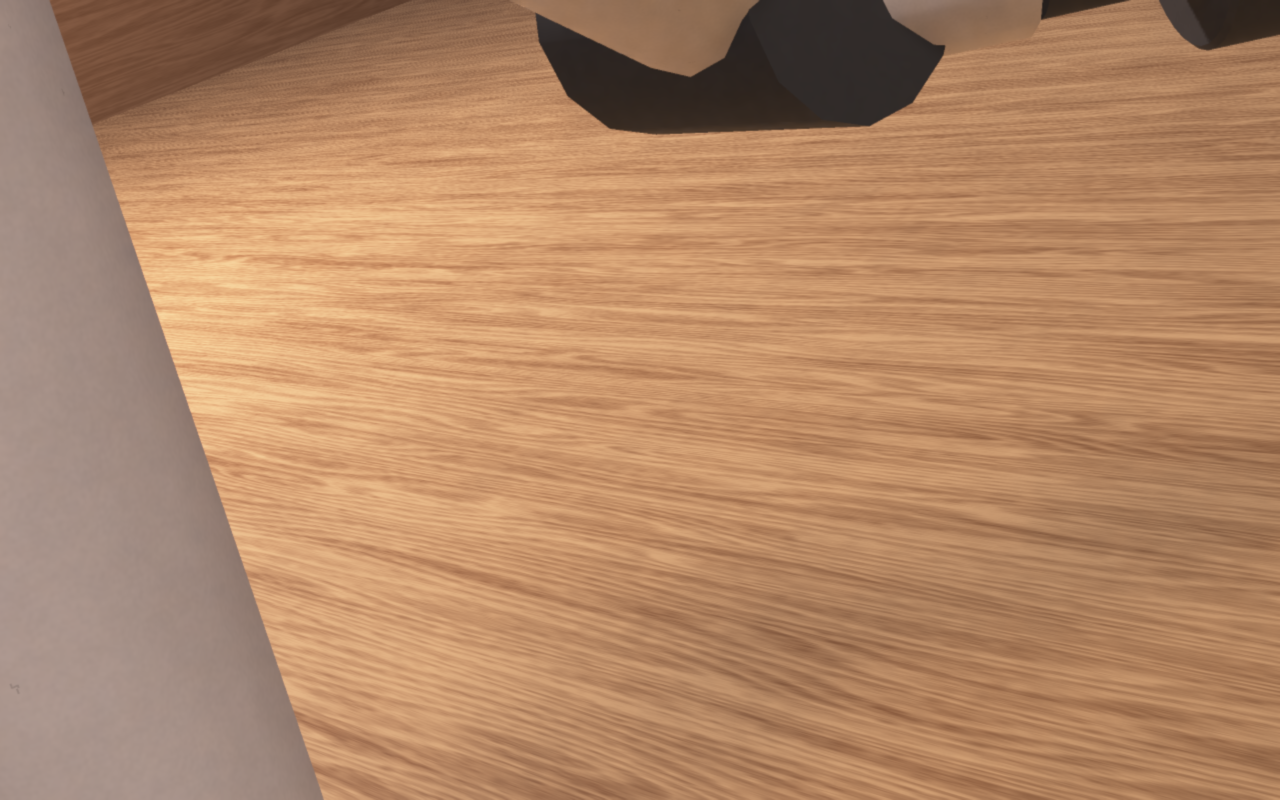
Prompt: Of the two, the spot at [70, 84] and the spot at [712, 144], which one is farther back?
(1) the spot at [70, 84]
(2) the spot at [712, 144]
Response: 2

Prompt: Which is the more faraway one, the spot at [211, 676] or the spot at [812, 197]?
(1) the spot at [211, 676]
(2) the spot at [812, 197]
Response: 2

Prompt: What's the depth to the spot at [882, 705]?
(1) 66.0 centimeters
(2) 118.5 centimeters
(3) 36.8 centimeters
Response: 1

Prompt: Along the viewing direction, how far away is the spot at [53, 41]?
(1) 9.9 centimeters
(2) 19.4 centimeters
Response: 2

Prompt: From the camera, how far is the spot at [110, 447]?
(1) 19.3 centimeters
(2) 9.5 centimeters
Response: 1

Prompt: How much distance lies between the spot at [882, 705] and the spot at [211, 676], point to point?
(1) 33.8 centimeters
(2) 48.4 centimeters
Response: 2

